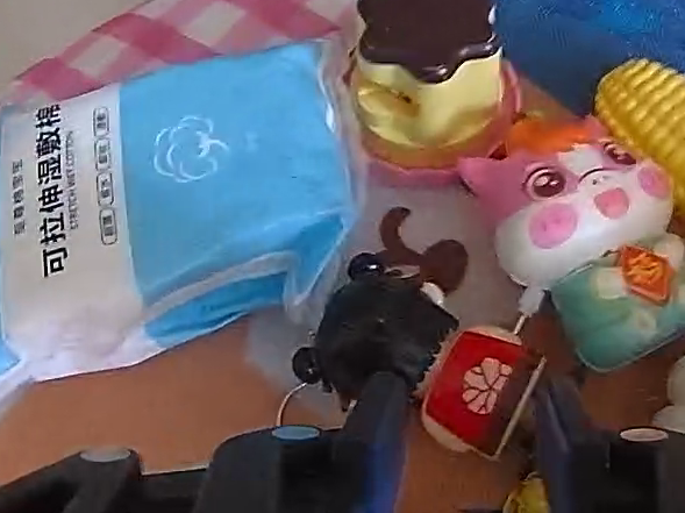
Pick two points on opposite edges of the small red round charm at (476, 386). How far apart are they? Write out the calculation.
True size ≈ 3.1 cm
Endpoints: (446, 446), (506, 330)
Size in pixels = √((506 − 446)² + (446 − 330)²) = 131 px
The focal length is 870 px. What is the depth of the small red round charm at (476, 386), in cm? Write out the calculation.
Distance = focal length × true size ÷ size in pixels = 870 × 3.1 ÷ 131 = 20.6 cm
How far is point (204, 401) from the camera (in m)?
0.216
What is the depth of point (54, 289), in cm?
18.6
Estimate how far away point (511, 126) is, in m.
0.237
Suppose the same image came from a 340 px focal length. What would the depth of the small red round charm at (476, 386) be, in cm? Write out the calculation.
Distance = focal length × true size ÷ size in pixels = 340 × 3.1 ÷ 131 = 8.0 cm
